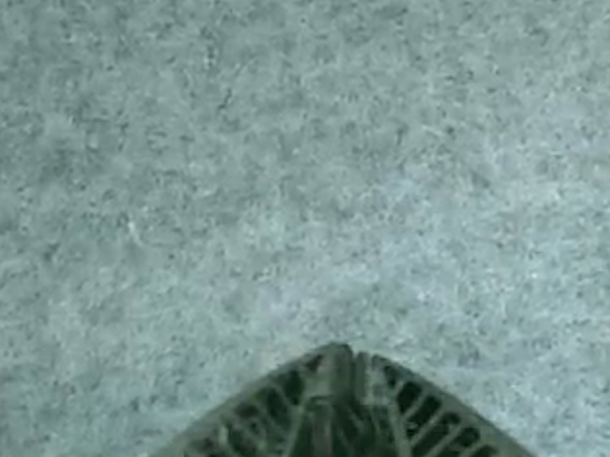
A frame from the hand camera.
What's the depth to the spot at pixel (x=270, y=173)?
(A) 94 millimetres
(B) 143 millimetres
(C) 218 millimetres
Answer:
(C)
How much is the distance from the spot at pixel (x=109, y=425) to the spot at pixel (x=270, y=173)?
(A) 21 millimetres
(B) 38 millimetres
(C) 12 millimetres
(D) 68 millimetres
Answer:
(D)
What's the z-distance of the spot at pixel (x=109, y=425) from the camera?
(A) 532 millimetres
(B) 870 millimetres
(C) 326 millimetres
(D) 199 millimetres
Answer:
(D)
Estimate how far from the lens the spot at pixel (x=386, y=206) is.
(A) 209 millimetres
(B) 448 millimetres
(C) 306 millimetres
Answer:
(A)
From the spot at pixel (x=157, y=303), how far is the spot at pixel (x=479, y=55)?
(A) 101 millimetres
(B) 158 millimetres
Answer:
(A)
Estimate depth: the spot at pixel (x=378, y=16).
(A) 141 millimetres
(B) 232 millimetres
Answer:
(B)
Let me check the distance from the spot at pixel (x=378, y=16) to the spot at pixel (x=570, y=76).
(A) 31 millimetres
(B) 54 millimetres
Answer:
(B)
